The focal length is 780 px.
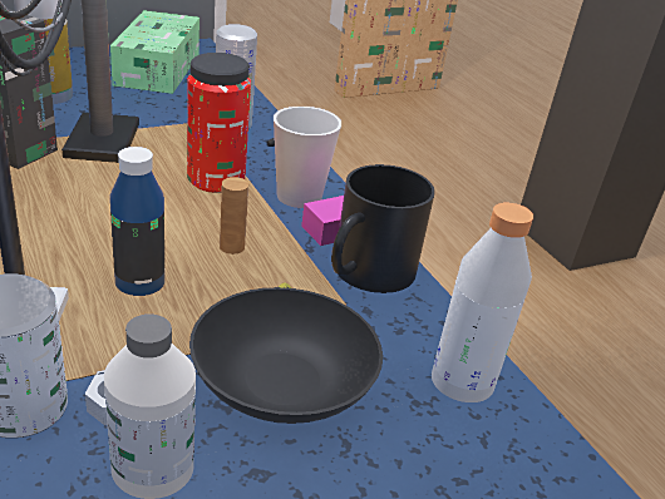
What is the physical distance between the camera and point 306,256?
841 mm

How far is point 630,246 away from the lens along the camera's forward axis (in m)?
2.38

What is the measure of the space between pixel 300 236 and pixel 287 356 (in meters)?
0.21

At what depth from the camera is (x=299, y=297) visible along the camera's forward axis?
71.8cm

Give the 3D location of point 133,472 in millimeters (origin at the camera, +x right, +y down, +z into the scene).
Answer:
(-141, 158, 539)

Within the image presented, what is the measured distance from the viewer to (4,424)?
22.36 inches

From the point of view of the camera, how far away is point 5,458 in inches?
22.31

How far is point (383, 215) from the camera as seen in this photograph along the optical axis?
2.471ft

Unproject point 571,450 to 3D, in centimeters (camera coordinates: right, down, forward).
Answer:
(19.5, 16.6, 65.1)

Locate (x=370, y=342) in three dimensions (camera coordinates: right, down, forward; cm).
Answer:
(3.3, 8.1, 67.7)

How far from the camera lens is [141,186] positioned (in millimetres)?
694

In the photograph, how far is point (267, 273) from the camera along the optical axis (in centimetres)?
80.6

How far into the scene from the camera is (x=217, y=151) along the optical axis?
895mm
